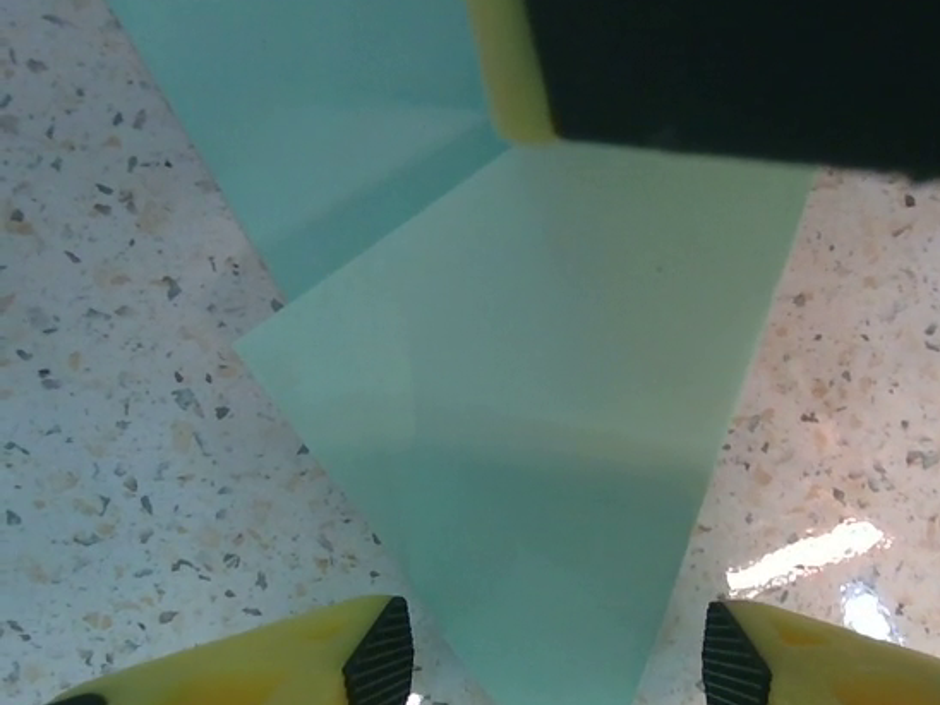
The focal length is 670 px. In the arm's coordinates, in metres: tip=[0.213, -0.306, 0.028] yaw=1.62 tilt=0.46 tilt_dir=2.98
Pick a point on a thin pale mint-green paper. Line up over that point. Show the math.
Thin pale mint-green paper: pixel (512, 381)
Going straight down, the gripper lands at: (546, 582)
Error right in the picture ~ -0.005 m
Error up in the picture ~ 0.034 m
Picture right, in the arm's axes = (cos(yaw), sin(yaw)) = (cos(1.62), sin(1.62)) = (-0.049, 0.999)
Picture up, in the arm's axes = (-sin(yaw), cos(yaw)) = (-0.999, -0.049)
Move = error right * picture right + error up * picture up = -0.005 * (-0.049, 0.999) + 0.034 * (-0.999, -0.049) = (-0.034, -0.007) m
New position = tip + move = (0.213, -0.306) + (-0.034, -0.007) = (0.179, -0.313) m
Distance to move = sqrt((-0.034)**2 + (-0.007)**2) = 0.035 m
Lined up to begin with (within 0.02 m)? 0.035 >= 0.02, so no
